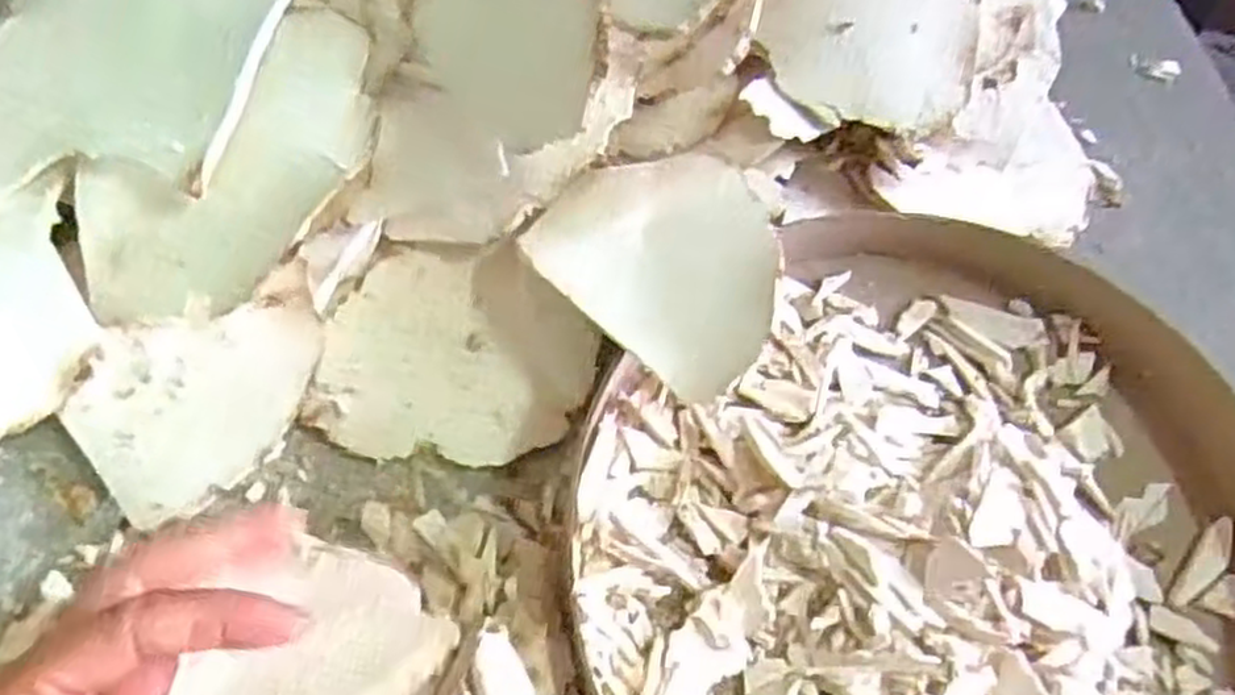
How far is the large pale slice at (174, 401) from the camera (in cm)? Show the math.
Edges: (90, 463), (312, 313)
True size ≈ 11.1 cm
Size in pixels = √((312 − 90)² + (463 − 313)²) = 268 px
Focal length ≈ 960 px
Depth = focal length × true size / size in pixels = 960 × 11.1 / 268 = 39.8 cm
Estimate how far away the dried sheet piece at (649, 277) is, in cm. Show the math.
Edges: (570, 184), (759, 354)
True size ≈ 10.9 cm
Size in pixels = √((759 − 570)² + (354 − 184)²) = 254 px
Depth = focal length × true size / size in pixels = 960 × 10.9 / 254 = 41.2 cm
